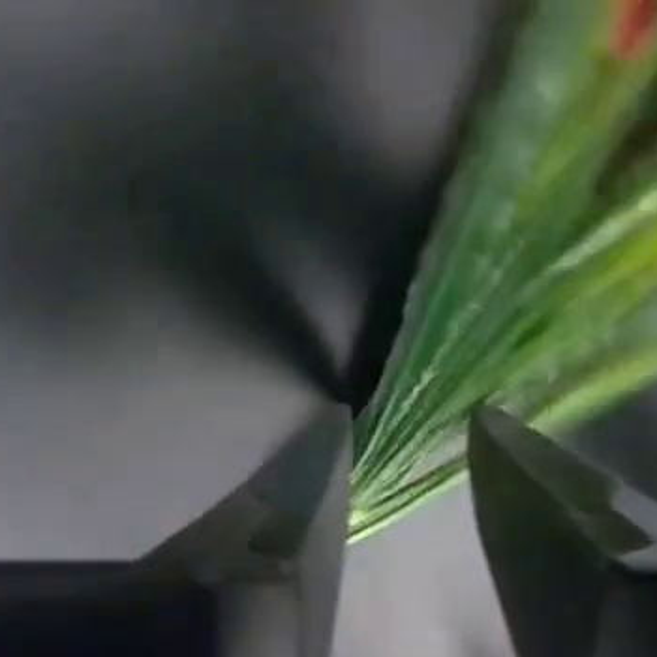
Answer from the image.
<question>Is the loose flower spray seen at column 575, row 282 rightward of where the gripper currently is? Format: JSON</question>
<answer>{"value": true}</answer>
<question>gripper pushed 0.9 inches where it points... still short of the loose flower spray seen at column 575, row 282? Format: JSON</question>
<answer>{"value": false}</answer>
